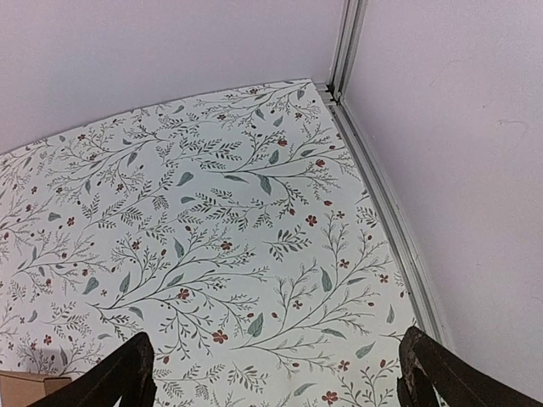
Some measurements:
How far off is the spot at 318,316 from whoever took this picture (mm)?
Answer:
355
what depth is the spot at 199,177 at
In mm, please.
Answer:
452
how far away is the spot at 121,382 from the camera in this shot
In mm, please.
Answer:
69
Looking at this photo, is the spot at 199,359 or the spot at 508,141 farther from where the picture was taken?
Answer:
spot at 199,359
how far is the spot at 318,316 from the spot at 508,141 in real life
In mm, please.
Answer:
309
